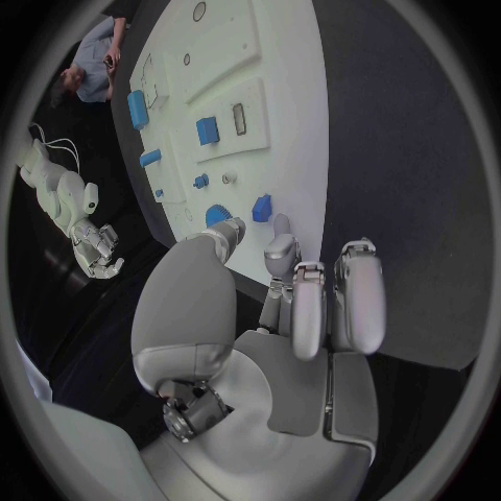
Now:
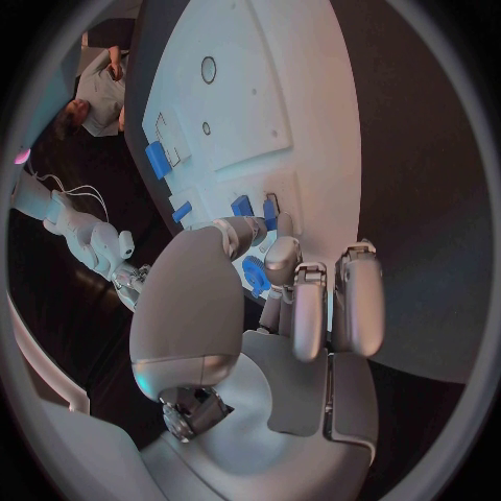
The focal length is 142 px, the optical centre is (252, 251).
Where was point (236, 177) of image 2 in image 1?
[206, 102]
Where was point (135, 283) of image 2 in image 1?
[92, 236]
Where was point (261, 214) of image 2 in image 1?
[226, 133]
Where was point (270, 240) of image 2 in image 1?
[235, 168]
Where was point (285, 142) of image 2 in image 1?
[253, 50]
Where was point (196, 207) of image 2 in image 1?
[165, 153]
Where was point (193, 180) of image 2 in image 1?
[167, 123]
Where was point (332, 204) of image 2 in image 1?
[299, 105]
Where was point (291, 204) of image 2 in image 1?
[257, 109]
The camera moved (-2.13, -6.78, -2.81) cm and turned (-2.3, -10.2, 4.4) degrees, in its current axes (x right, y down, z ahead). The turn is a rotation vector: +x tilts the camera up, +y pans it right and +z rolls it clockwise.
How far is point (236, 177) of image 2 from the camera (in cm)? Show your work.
In image 1: (206, 102)
Lens distortion: too large to triangulate
Depth by eye ≈ 15.0 cm
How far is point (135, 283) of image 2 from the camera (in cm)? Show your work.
In image 1: (92, 236)
Lens distortion: too large to triangulate
Depth by eye ≈ 26.0 cm
